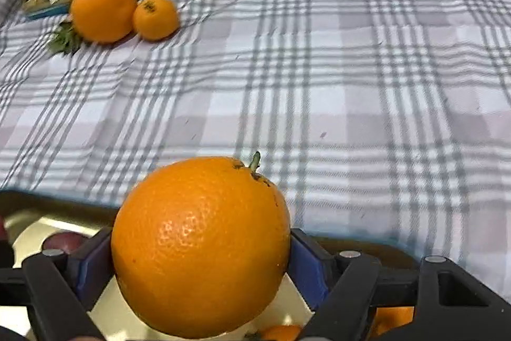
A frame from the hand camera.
sensor-to-large orange at column 200, row 235 distance: 11 cm
the large orange at column 200, row 235 width estimate: 6 cm
